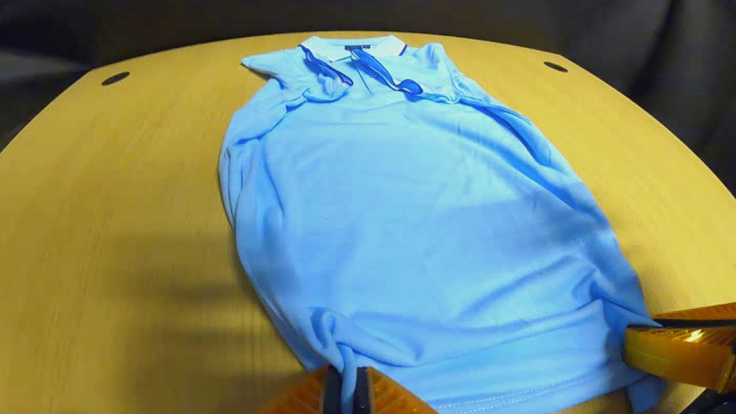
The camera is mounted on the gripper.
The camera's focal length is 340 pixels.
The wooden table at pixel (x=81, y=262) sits 17 centimetres from the camera.
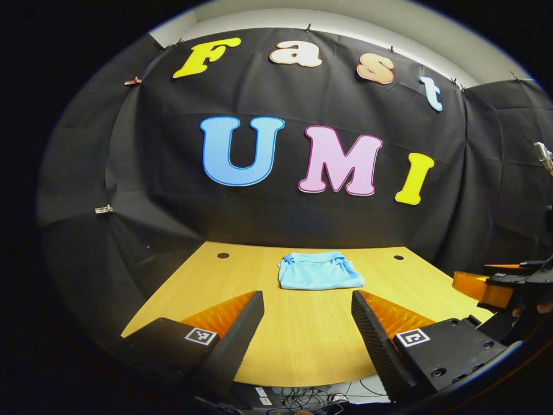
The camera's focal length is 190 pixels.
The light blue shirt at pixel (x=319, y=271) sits 64 centimetres from the camera.
